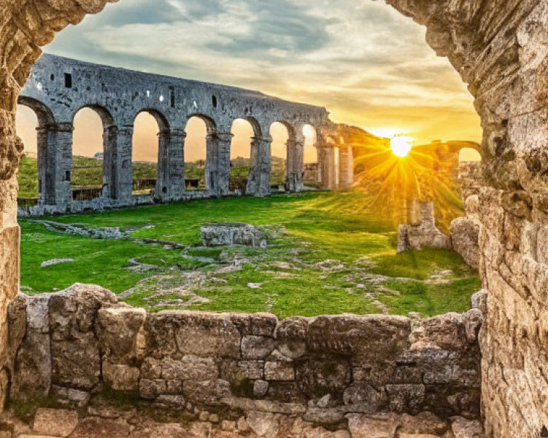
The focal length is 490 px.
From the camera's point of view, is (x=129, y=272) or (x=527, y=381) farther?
(x=129, y=272)

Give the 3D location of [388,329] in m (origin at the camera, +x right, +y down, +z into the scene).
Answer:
(0.79, 0.76, 3.47)

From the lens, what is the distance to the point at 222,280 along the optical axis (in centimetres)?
689

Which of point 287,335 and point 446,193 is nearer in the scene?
point 287,335

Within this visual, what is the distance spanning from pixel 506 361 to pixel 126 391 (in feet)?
8.31

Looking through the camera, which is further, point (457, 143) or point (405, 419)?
point (457, 143)

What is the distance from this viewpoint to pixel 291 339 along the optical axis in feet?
11.5

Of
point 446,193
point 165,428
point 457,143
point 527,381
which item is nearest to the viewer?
point 527,381

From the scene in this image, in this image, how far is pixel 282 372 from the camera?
3.53m

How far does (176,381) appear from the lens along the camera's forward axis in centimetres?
355

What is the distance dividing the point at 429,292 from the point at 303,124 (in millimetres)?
24632

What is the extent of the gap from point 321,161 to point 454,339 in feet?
91.2

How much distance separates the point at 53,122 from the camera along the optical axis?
18.1 metres

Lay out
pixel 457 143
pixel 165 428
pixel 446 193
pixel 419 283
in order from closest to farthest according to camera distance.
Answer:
pixel 165 428 → pixel 419 283 → pixel 446 193 → pixel 457 143

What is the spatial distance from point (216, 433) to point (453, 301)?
11.9ft

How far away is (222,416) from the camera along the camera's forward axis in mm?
3487

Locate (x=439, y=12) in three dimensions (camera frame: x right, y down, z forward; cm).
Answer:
(98, -124, 292)

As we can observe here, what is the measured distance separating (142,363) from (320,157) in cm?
2807

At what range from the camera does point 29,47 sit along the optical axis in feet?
10.5

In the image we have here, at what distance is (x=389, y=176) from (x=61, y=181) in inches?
516

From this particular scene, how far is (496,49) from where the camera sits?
9.07ft

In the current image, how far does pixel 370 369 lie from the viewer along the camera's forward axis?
3.50 metres

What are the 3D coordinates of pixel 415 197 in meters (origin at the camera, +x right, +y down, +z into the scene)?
(2.88, -0.44, 10.14)
